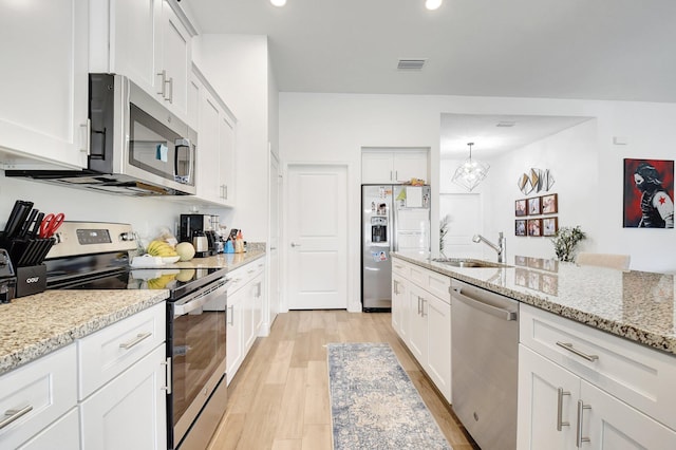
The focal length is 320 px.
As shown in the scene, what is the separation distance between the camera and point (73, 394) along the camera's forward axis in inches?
27.3

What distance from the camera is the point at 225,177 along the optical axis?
2.84 meters

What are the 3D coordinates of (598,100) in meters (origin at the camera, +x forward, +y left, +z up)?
(4.75, -3.90, 1.86)

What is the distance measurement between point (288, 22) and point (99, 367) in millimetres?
3185

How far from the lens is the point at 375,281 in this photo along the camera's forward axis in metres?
4.24

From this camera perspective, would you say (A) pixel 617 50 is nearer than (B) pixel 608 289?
No

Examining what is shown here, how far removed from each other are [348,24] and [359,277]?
2.95 metres

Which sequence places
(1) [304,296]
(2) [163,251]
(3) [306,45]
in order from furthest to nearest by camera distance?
(1) [304,296] → (3) [306,45] → (2) [163,251]

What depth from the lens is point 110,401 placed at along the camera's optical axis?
820mm

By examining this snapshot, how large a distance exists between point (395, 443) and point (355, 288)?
2.74 metres

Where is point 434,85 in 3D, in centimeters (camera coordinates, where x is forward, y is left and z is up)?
(419, -128, 185)

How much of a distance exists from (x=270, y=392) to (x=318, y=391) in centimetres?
32

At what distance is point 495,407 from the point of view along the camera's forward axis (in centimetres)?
129

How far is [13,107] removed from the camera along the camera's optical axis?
2.88 ft

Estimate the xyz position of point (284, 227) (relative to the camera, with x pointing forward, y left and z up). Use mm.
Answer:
(4309, 725, -36)

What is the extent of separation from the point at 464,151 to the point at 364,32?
15.6 feet

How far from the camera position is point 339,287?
4.39m

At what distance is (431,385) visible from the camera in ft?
7.25

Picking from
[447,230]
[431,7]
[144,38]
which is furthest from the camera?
[447,230]

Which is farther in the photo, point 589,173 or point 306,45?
point 589,173

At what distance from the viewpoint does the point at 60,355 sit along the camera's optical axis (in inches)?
26.0

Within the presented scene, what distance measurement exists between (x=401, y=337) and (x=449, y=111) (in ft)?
10.8

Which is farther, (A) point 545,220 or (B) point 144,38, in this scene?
(A) point 545,220
